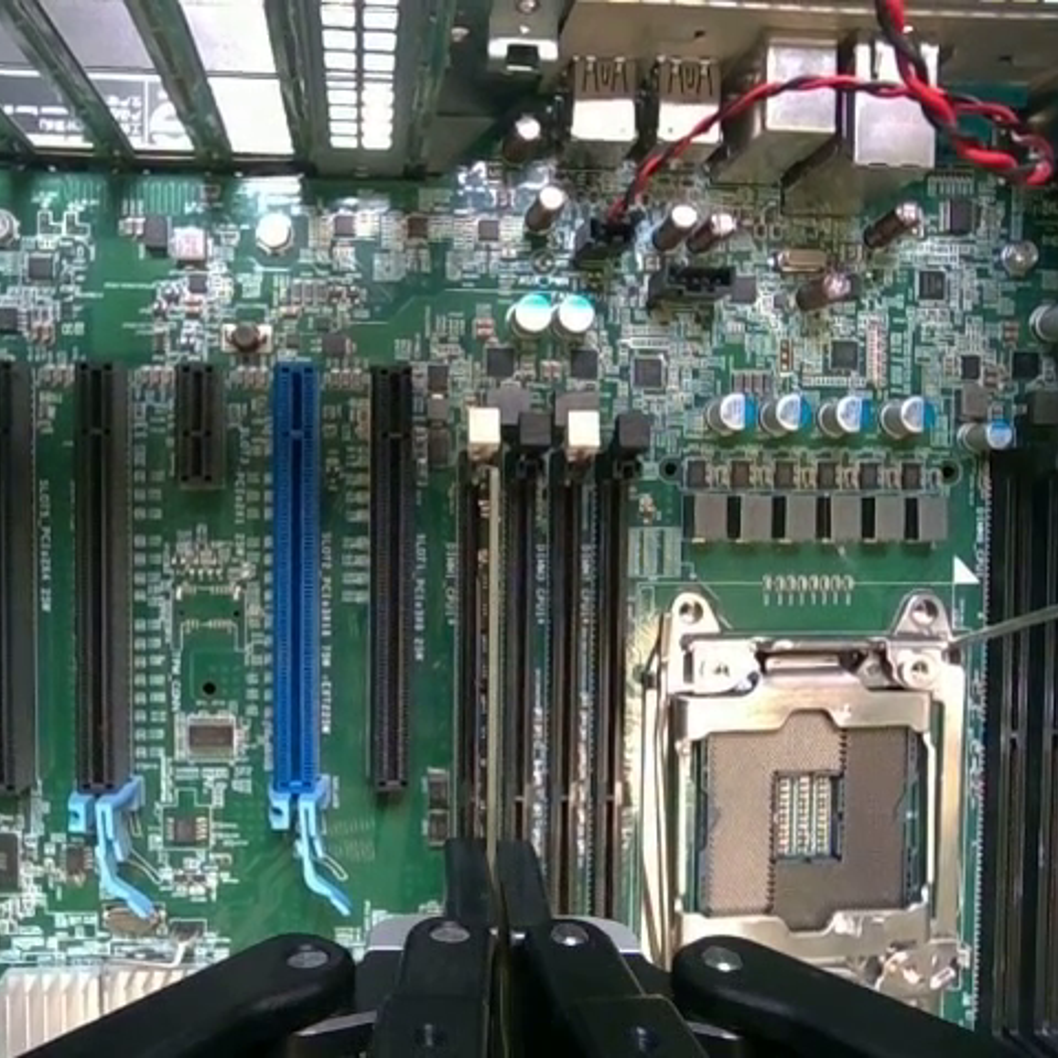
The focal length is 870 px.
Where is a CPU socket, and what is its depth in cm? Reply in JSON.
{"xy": [807, 759], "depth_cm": 20.0}
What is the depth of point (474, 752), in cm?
19.6
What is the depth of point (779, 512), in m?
0.195
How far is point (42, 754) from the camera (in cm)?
19.0
